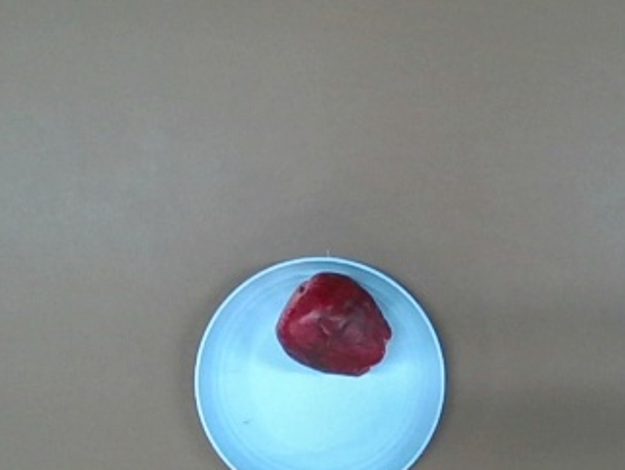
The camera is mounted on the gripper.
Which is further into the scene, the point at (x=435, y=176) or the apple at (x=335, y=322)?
point at (x=435, y=176)
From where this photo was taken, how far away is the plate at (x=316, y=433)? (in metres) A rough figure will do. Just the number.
0.61
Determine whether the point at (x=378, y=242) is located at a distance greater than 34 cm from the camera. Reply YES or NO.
YES.
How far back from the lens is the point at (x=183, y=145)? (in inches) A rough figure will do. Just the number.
25
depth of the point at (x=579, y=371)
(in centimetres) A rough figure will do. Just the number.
62
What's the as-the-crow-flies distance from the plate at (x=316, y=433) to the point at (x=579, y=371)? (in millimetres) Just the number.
227
